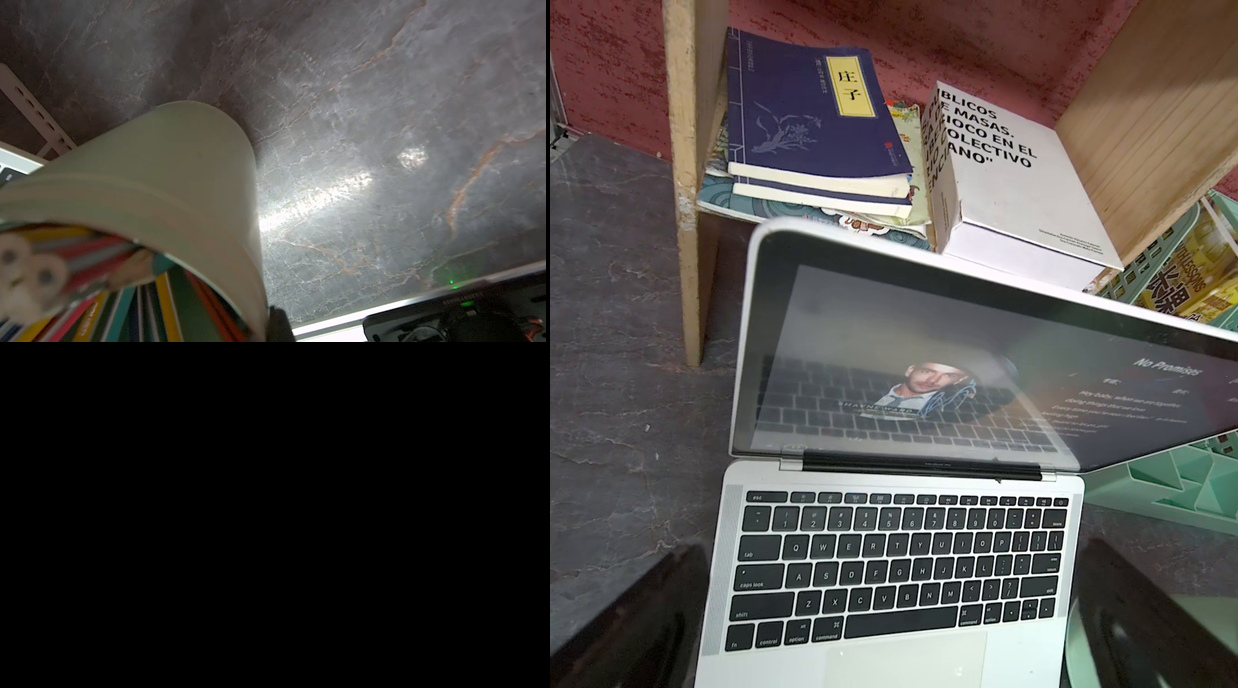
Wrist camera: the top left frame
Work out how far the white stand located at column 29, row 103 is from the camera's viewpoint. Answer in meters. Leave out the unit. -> 0.265
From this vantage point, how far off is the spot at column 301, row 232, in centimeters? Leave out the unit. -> 27.0
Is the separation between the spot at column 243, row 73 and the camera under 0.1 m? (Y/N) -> N
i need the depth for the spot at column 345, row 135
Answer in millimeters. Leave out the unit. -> 232
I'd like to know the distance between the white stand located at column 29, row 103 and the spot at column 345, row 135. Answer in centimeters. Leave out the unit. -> 31.5
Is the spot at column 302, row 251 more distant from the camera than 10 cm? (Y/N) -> Y
